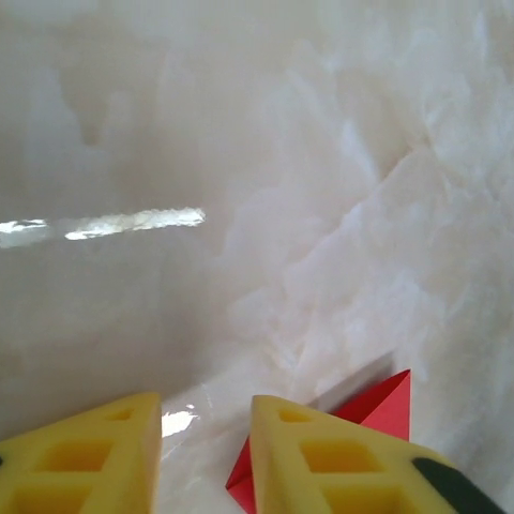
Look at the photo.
What side-to-side motion aligns the claw with the red paper at 380,407? (in centimetres) Positive means left.
-5.6
Quick check: fingertips to the red paper at 380,407, along the approach axis, how far? (in centimetres)
3.2
